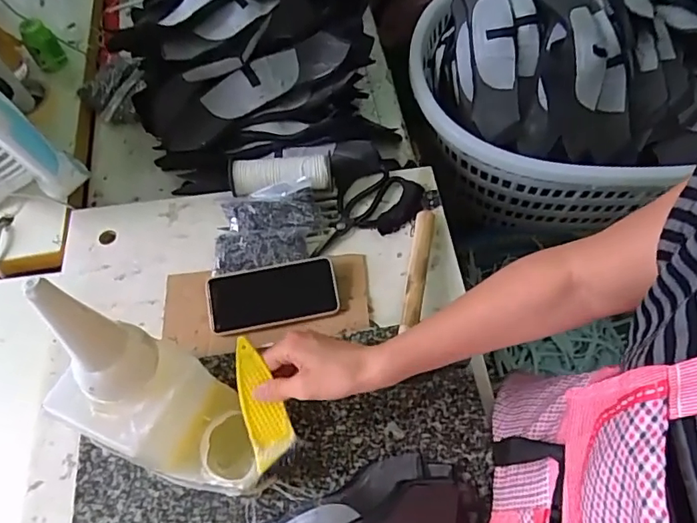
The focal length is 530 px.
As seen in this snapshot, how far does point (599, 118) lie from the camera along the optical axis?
814 mm

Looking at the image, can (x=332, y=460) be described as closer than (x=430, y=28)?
Yes

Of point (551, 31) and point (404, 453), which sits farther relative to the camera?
point (551, 31)

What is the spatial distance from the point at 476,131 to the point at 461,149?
1.46 inches

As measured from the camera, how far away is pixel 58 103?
3.021 feet

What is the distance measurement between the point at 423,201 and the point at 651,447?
54.4 centimetres

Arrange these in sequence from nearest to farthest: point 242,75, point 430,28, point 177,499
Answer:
1. point 177,499
2. point 242,75
3. point 430,28

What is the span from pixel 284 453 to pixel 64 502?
0.27m

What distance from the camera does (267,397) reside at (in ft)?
1.68

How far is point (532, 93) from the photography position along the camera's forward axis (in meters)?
0.81

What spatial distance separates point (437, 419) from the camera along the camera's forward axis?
0.59 metres

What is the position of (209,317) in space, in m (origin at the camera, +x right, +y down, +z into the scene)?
(-0.173, 0.069, 0.673)

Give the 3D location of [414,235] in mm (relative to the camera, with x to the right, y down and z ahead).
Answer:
(91, -35, 706)

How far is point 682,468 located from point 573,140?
683 mm

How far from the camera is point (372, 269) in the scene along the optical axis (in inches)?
27.90

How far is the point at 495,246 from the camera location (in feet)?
4.20

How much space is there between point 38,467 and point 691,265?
0.66 m

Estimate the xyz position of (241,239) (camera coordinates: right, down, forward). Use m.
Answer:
(-0.140, -0.030, 0.702)

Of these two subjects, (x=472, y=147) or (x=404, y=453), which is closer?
(x=404, y=453)

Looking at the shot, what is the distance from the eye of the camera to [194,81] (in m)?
0.75

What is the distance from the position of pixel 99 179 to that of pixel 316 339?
54.0cm

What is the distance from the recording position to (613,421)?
0.902 feet

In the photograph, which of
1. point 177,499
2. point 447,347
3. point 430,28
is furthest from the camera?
point 430,28
